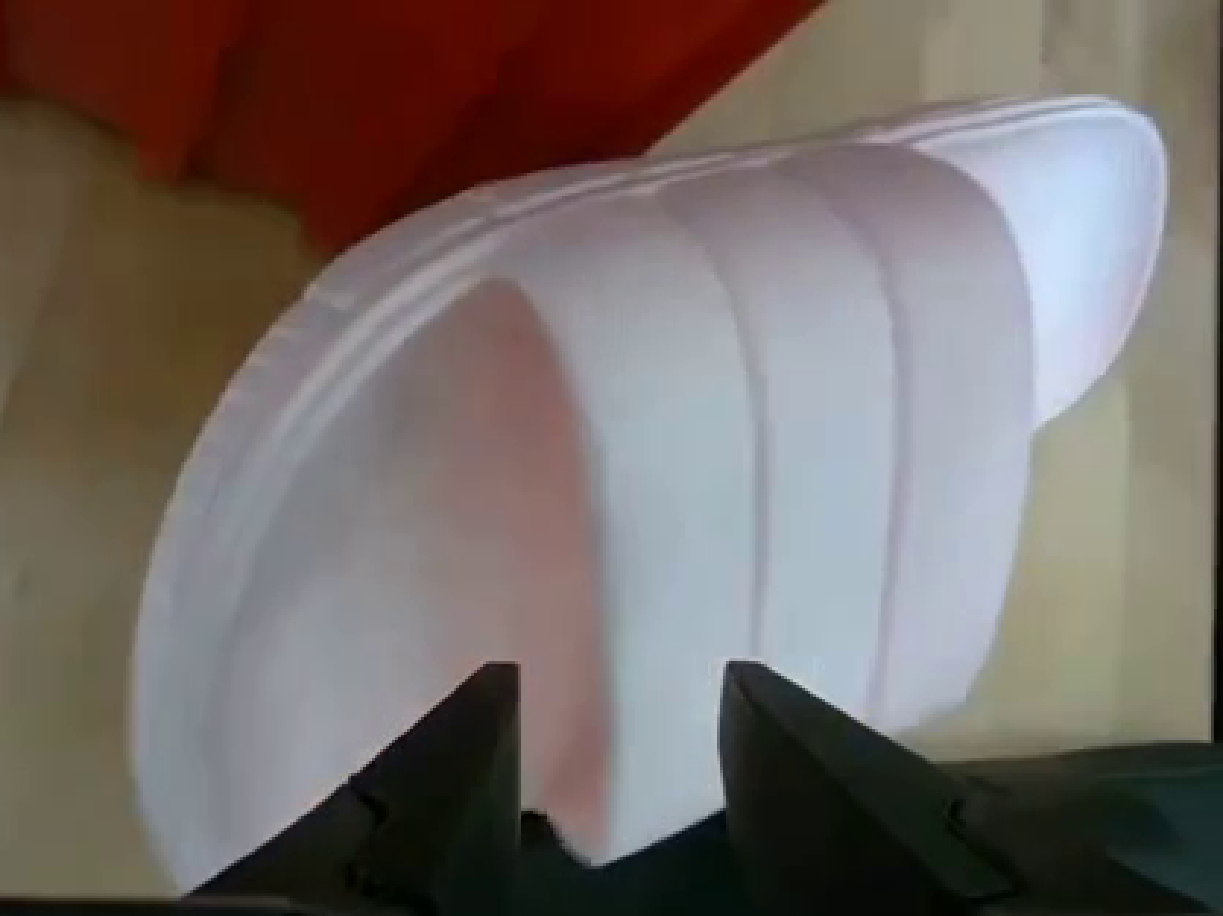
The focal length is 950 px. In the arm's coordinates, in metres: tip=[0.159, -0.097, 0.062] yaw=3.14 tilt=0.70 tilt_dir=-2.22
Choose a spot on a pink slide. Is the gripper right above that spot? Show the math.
Pink slide: pixel (610, 449)
Going straight down, the gripper lands at: (593, 701)
Error right in the picture ≈ -0.005 m
Error up in the picture ≈ 0.026 m
Picture right, in the arm's axes = (cos(yaw), sin(yaw)) = (cos(3.14), sin(3.14)) = (-1.000, 0.002)
Picture up, in the arm's axes = (-sin(yaw), cos(yaw)) = (-0.002, -1.000)
Move = error right * picture right + error up * picture up = -0.005 * (-1.000, 0.002) + 0.026 * (-0.002, -1.000) = (0.005, -0.026) m
Target = tip + move = (0.159, -0.097) + (0.005, -0.026) = (0.164, -0.123) m
Distance to move = sqrt(0.005^2 + (-0.026)^2) = 0.026 m
Lined up (within 0.02 m)? 0.026 >= 0.02, so no
